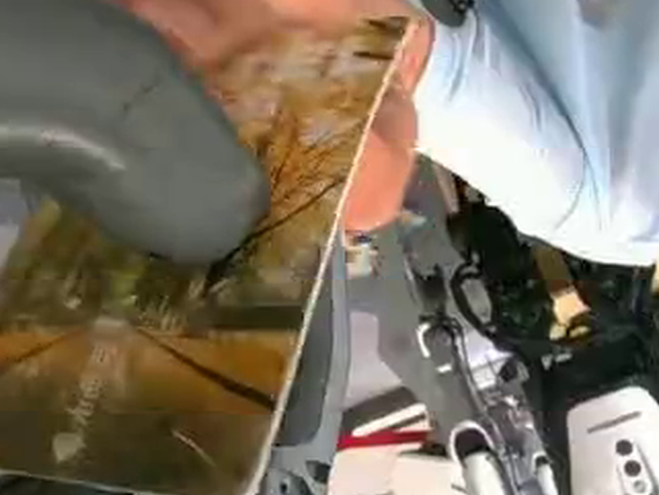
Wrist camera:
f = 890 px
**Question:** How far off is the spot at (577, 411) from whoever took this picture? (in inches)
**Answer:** 68.2 inches.

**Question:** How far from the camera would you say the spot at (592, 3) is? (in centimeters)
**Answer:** 67.5 centimeters.

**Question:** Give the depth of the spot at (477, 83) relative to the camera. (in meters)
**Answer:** 0.648 meters.

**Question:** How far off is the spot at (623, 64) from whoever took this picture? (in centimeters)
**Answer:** 66.4 centimeters.

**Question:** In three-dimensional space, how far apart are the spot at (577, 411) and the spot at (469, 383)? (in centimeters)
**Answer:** 25.4 centimeters.

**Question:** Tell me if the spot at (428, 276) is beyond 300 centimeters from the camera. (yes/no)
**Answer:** No.

